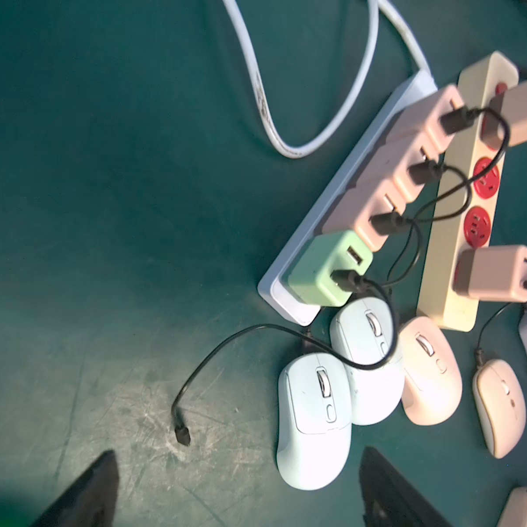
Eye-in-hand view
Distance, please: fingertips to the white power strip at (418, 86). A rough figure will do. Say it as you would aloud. two hundred ninety millimetres
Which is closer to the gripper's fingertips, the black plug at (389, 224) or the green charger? the green charger
